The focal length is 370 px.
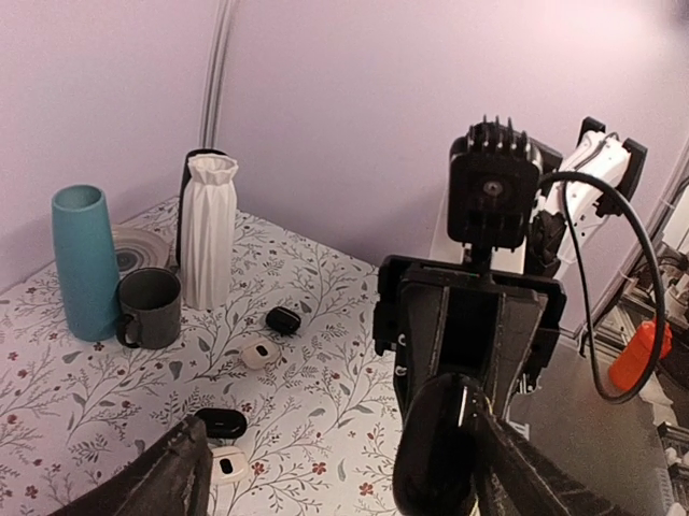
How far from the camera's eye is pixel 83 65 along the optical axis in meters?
0.451

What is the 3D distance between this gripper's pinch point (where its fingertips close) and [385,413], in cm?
43.3

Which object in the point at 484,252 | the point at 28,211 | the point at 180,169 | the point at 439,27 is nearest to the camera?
the point at 484,252

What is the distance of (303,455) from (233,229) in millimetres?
326

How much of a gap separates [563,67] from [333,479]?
29.86 inches

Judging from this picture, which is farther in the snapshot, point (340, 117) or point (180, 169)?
point (180, 169)

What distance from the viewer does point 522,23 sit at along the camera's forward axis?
0.526m

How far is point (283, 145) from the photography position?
2.665 feet

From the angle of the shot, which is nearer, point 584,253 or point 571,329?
point 584,253

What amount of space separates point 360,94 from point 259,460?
66.7cm

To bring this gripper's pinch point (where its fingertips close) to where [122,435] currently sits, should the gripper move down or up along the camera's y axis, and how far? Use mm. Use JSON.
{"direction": "down", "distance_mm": 168}

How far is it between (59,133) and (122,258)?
25.5 centimetres

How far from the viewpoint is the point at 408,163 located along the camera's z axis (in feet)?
2.392

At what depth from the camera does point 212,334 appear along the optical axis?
1.733 ft

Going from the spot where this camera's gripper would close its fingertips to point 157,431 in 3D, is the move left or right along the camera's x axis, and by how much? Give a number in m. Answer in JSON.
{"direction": "left", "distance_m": 0.222}

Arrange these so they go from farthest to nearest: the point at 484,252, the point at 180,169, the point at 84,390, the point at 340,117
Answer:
the point at 180,169
the point at 340,117
the point at 84,390
the point at 484,252

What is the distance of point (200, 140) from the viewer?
0.853m

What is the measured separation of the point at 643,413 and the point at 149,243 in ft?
3.602

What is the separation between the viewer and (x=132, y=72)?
1.840 ft

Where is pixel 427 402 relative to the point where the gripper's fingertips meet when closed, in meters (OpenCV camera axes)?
(0.028, -0.002, 0.018)

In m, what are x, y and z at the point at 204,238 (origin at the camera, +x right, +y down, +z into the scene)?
(-0.192, -0.020, 0.491)

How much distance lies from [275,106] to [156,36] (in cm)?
31.1

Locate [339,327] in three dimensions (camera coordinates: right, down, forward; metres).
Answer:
(-0.002, 0.127, 0.614)

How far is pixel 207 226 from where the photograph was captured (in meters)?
0.482

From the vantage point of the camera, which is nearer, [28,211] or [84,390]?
[84,390]

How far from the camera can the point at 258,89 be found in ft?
2.535

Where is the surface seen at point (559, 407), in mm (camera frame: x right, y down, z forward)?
(398, 283, 548)
